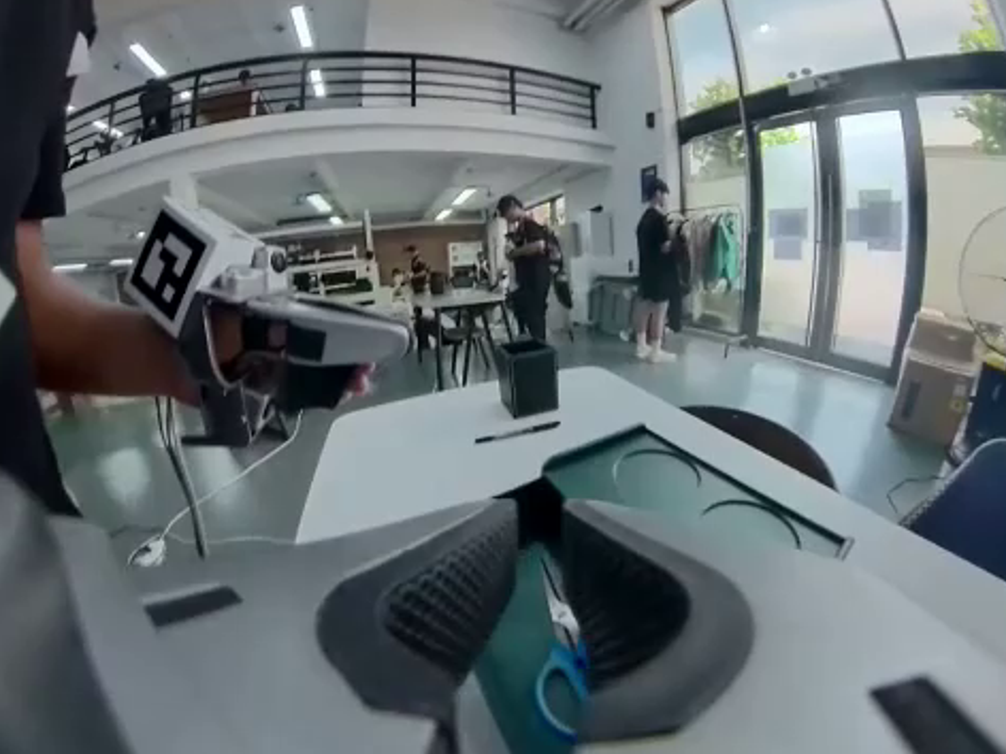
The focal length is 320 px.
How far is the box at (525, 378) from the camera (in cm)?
54.6
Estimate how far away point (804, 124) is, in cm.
220.5
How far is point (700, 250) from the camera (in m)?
3.05
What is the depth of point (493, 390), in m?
0.68
